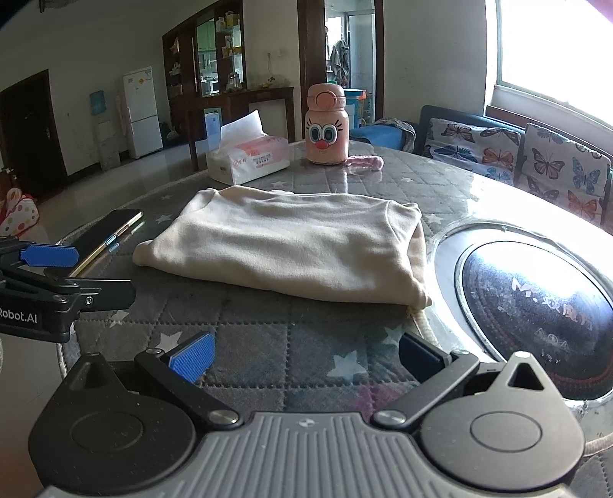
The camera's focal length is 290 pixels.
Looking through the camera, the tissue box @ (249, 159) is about 43.0 centimetres away.
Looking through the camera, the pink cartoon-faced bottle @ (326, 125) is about 46.0 centimetres away.
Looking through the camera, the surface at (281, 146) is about 46.6 centimetres away.
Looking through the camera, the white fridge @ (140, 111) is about 337.3 centimetres away.
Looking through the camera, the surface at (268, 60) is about 241.9 centimetres away.
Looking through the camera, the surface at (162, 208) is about 39.1 centimetres away.
